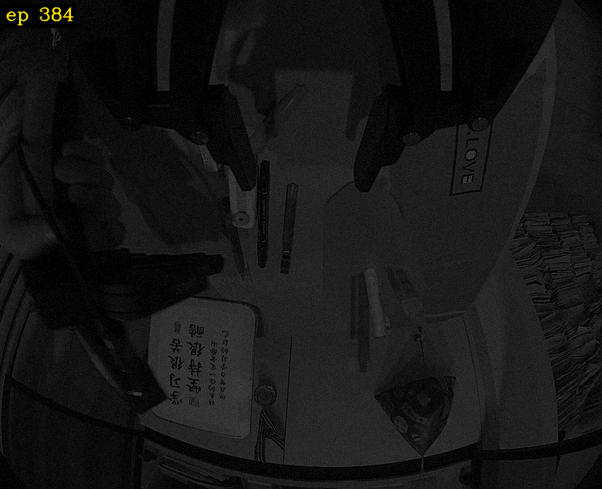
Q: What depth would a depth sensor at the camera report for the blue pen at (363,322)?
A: 18.2 centimeters
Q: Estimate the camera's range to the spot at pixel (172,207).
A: 23.5 centimeters
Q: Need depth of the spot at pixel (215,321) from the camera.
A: 36.0 centimeters
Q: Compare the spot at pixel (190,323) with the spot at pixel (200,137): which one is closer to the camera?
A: the spot at pixel (200,137)
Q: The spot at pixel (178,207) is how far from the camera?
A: 23.4 centimeters
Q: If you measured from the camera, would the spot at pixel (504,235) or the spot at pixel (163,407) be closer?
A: the spot at pixel (504,235)
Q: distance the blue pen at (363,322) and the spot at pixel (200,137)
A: 16.9 centimeters
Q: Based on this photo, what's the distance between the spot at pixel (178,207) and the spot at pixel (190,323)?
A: 21.5 centimeters
